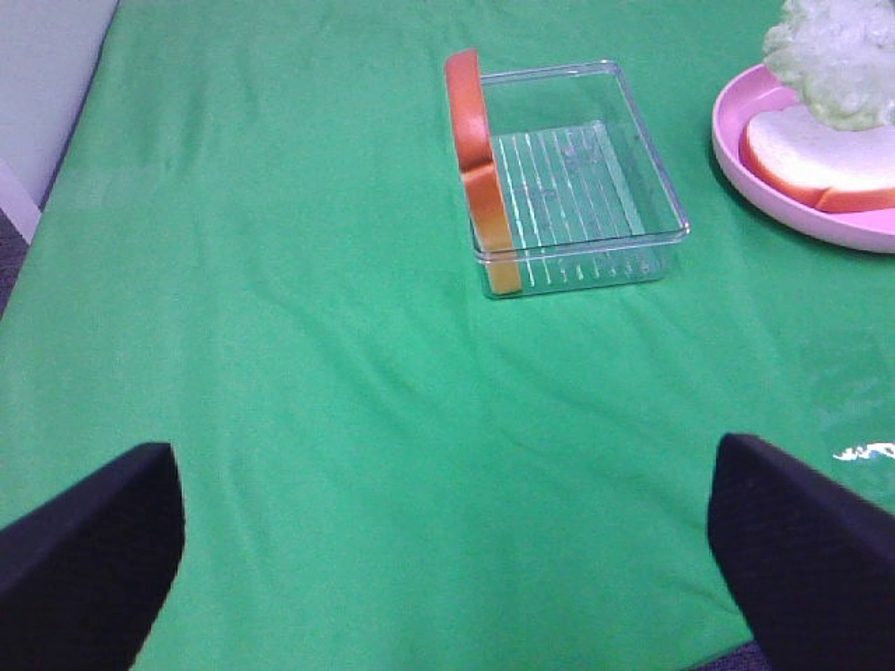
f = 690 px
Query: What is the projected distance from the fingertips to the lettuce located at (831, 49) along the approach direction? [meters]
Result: about 0.33 m
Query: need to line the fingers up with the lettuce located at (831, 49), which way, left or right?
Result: right
